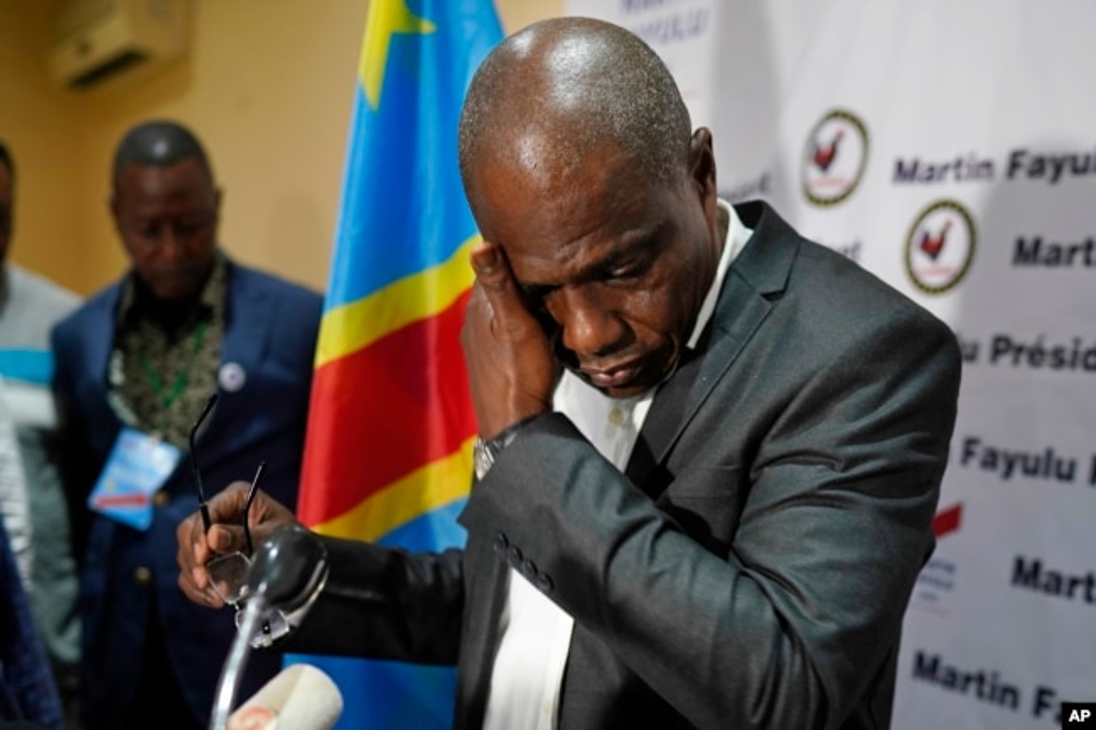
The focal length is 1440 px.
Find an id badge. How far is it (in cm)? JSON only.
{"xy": [134, 477], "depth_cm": 174.8}
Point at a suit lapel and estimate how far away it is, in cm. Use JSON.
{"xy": [717, 343], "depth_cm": 104.1}
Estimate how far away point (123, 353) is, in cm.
184.4
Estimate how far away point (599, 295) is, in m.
1.001
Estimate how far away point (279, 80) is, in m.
2.398
